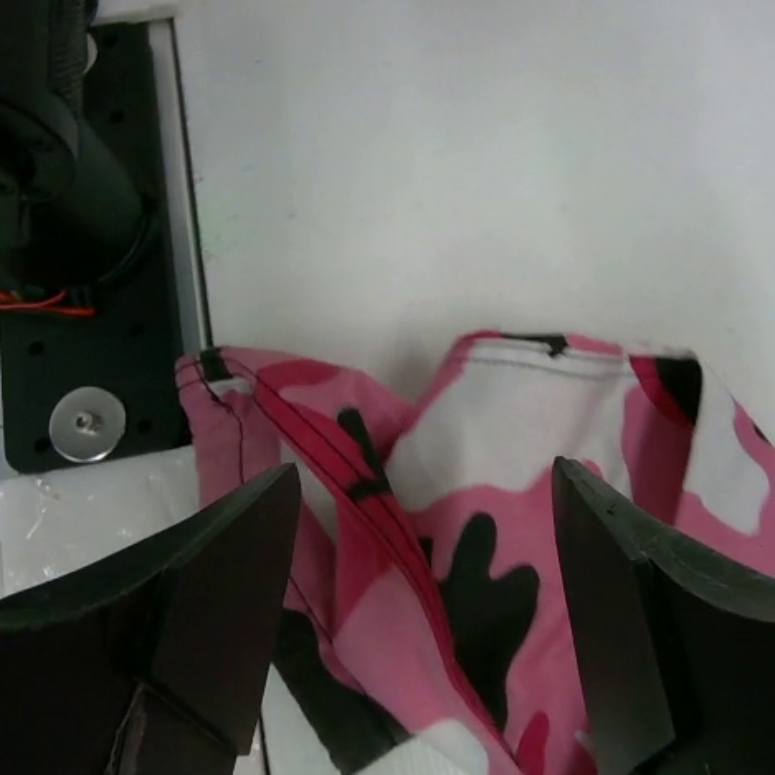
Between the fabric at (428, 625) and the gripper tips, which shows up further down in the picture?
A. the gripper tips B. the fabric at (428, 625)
B. the fabric at (428, 625)
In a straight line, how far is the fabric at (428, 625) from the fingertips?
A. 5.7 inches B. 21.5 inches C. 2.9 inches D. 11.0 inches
C. 2.9 inches
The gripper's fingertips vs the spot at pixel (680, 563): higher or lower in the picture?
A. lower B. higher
B. higher
